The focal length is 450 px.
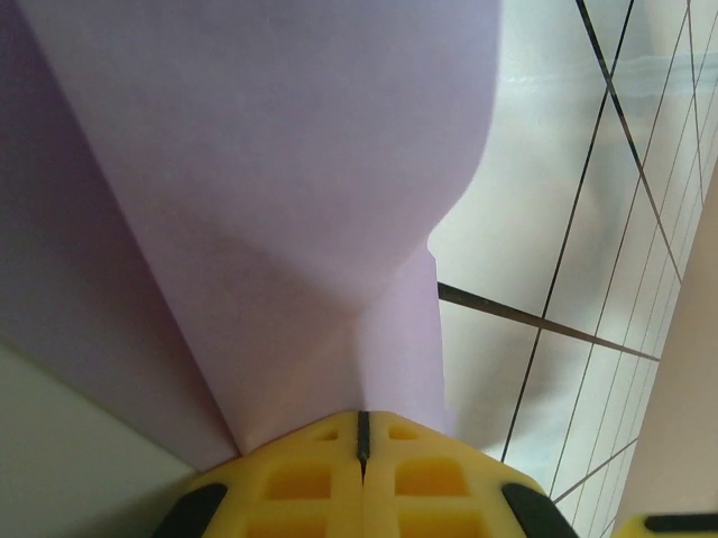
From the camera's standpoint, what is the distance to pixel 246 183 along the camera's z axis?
6.3 centimetres

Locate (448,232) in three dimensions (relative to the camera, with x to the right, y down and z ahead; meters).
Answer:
(0.022, -0.010, 0.108)

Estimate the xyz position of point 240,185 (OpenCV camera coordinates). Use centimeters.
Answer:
(-1.6, -1.2, 6.3)

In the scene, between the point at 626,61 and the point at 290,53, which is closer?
the point at 290,53

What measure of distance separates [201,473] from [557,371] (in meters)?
0.183

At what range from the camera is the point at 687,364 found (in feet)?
1.932

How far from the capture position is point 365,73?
0.076 metres

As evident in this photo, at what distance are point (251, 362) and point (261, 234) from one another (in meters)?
0.021

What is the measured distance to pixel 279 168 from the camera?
2.64 inches

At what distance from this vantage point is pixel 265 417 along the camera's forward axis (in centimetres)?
7.5

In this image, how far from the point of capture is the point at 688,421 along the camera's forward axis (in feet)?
1.900

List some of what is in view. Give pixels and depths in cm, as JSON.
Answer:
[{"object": "paper", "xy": [282, 202], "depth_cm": 6.9}]

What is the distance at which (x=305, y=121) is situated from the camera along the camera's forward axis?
0.069m

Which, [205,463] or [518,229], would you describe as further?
[518,229]

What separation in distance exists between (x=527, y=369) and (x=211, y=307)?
14.6cm

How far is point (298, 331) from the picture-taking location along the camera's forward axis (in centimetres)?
7.7

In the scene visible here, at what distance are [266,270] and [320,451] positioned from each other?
31mm

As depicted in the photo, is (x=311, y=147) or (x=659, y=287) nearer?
(x=311, y=147)
